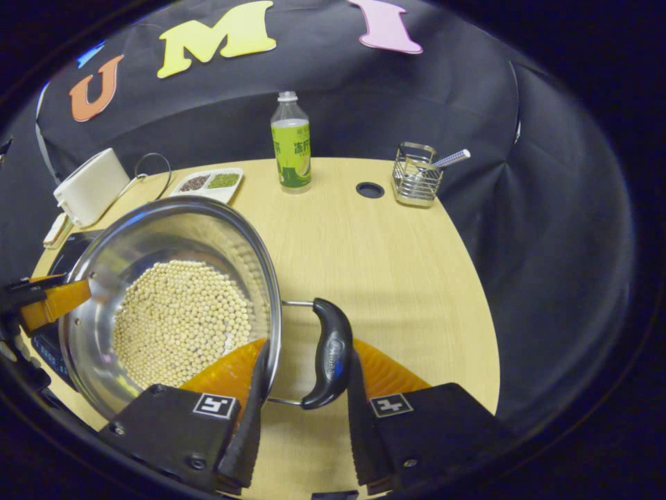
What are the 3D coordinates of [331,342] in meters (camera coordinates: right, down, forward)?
(0.000, 0.059, 0.116)

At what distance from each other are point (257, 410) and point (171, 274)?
0.22 m

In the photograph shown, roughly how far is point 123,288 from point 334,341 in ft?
0.88

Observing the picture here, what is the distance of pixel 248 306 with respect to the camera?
0.622ft

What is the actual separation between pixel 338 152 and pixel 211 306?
1.933ft

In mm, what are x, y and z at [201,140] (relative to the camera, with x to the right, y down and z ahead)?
(-380, -384, 508)

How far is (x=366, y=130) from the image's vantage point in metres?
0.55

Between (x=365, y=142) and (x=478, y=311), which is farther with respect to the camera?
(x=365, y=142)

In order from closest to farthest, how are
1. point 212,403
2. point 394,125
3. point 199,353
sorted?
1. point 212,403
2. point 199,353
3. point 394,125

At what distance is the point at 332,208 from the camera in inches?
15.00

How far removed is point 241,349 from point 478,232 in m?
0.93

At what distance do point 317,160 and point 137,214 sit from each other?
0.43 meters

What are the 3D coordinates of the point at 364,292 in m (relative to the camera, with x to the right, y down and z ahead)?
(0.041, 0.059, 0.273)

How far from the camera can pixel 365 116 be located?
0.51 meters

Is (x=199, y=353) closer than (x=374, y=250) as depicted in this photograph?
Yes

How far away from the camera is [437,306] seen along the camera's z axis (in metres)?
0.26

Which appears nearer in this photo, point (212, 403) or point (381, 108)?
point (212, 403)

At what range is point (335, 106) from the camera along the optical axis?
0.49 metres

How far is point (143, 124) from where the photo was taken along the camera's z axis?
15.21 inches

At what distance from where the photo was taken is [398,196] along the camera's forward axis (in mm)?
392

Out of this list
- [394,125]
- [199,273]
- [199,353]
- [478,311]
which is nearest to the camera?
[199,353]

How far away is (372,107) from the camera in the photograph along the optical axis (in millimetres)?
485

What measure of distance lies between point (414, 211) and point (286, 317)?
304mm
